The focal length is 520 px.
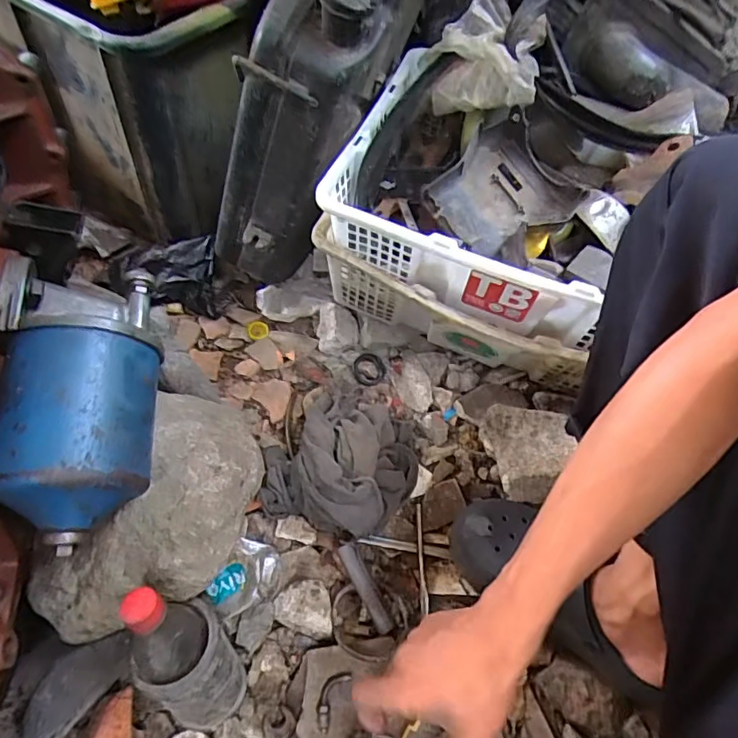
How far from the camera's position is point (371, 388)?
0.780m

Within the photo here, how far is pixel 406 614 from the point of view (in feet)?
1.919

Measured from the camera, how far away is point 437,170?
65.1cm

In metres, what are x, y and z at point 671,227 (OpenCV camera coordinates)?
(0.222, -0.104, 0.386)

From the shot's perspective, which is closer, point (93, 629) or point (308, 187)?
point (93, 629)

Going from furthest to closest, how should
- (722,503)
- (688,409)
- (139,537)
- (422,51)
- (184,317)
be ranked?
(184,317)
(422,51)
(139,537)
(722,503)
(688,409)

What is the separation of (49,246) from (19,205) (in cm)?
4.6

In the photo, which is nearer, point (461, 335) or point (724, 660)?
point (724, 660)

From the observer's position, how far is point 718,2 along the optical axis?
0.711 metres

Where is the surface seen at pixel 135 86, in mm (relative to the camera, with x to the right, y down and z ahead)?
(-274, -332, 616)

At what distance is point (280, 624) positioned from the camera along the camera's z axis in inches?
23.07

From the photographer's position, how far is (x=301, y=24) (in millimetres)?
524

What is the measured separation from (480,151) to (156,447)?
52.9cm

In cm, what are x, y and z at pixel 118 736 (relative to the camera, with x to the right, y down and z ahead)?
(-22.9, 33.6, 47.9)

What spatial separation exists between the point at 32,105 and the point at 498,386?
2.170 ft

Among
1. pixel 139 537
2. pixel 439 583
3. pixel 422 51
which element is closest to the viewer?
pixel 139 537

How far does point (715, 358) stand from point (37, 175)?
0.604 meters

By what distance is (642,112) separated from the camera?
690 mm

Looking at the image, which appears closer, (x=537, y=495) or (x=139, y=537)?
(x=139, y=537)

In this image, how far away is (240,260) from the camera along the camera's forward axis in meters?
0.779

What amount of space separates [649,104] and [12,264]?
748mm

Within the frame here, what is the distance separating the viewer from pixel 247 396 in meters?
0.769

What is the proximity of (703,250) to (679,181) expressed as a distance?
0.054 metres
